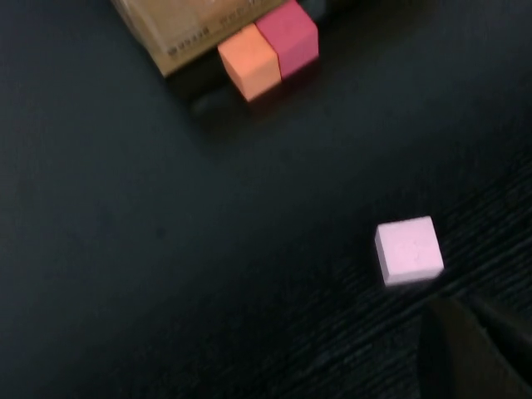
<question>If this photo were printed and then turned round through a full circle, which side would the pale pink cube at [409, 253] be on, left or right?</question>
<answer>right</answer>
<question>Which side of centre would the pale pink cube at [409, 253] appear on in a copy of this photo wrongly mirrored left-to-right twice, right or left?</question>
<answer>right</answer>
